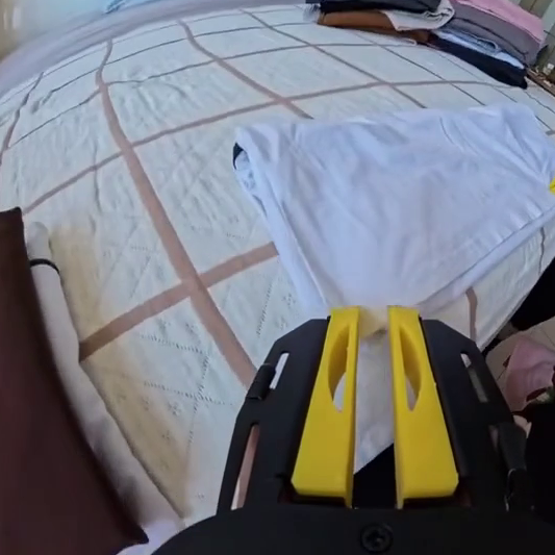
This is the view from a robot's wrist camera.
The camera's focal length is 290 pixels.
Q1. Which is closer: the spot at pixel [326, 467], the quilted checked bedspread at pixel [172, 117]?
(A) the quilted checked bedspread at pixel [172, 117]
(B) the spot at pixel [326, 467]
A1. B

Q2. Which is closer: the spot at pixel [406, 299], the spot at pixel [205, 486]?
(A) the spot at pixel [406, 299]
(B) the spot at pixel [205, 486]
A2. B

Q3. Which is closer: the spot at pixel [451, 352], the spot at pixel [437, 206]?
(A) the spot at pixel [437, 206]
(B) the spot at pixel [451, 352]
A3. B

Q4. Which is closer: the spot at pixel [437, 172], the spot at pixel [201, 443]?
(A) the spot at pixel [201, 443]
(B) the spot at pixel [437, 172]
A4. A

